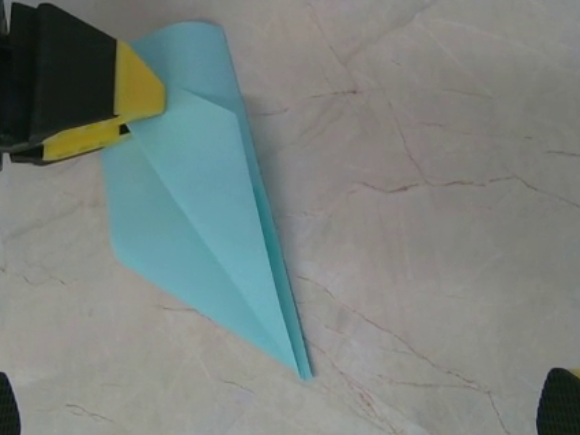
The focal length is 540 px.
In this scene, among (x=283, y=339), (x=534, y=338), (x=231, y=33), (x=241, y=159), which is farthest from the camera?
(x=231, y=33)

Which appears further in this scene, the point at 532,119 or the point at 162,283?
the point at 162,283

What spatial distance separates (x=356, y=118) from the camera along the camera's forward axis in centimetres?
25.5

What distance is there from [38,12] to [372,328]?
19.5cm

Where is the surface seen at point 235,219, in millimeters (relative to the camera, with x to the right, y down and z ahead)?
(-27, 1, 266)

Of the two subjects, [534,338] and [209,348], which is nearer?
[534,338]

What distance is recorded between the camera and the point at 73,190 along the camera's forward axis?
31.5cm

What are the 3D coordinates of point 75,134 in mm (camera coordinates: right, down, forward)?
(-104, -40, 255)

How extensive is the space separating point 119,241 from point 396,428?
0.17 meters

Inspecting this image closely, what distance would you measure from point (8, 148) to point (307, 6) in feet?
0.53

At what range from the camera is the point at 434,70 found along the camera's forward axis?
245 mm

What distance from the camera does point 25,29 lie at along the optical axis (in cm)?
21.9

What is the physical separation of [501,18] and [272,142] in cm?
11.9

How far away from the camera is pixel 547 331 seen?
0.687ft

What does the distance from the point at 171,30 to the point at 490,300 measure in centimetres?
21.3

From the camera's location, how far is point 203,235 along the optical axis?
0.27 metres

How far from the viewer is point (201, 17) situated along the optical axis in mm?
302

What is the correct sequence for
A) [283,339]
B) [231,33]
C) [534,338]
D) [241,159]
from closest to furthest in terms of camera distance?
[534,338]
[283,339]
[241,159]
[231,33]

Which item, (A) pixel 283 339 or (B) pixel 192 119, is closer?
(A) pixel 283 339

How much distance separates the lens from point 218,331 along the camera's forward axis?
0.26 meters

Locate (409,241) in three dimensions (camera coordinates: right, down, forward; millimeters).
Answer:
(51, 10, 235)

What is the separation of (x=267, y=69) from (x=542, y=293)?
167 millimetres

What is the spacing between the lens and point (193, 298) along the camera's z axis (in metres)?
0.27
